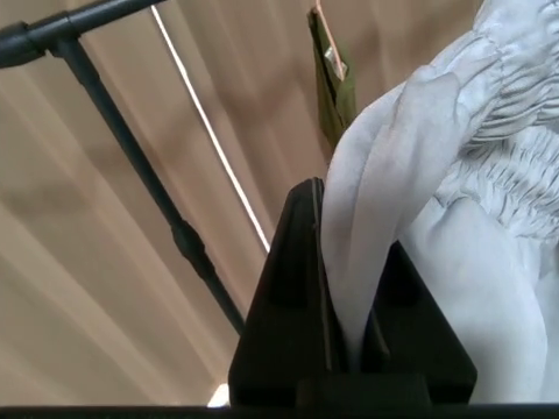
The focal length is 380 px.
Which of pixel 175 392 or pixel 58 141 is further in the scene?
pixel 175 392

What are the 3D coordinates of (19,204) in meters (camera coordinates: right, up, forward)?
(-0.473, 0.010, 0.715)

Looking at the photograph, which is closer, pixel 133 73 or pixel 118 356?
pixel 133 73

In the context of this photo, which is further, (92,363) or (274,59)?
(92,363)

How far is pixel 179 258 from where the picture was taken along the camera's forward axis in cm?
89.6

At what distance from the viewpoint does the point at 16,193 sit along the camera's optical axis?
70.5cm

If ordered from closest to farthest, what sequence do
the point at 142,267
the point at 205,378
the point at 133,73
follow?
the point at 133,73
the point at 142,267
the point at 205,378

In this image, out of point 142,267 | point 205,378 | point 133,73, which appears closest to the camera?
point 133,73

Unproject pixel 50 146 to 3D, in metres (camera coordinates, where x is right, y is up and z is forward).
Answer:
(-0.400, 0.112, 0.685)

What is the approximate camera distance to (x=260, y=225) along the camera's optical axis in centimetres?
88.4

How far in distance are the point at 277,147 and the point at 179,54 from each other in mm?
262

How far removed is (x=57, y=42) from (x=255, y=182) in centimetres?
50.8

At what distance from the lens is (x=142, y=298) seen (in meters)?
0.922

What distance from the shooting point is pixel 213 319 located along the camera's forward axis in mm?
1026

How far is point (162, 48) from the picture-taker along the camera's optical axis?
0.656 meters

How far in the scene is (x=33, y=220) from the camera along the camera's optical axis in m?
0.738

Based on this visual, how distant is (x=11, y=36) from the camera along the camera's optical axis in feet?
1.123

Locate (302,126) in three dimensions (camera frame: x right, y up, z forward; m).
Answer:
(0.051, 0.179, 0.807)

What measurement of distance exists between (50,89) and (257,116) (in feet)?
1.170

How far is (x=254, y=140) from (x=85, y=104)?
30.8cm

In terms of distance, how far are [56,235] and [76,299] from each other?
0.174m

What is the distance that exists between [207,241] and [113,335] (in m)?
0.340

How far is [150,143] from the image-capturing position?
29.10 inches
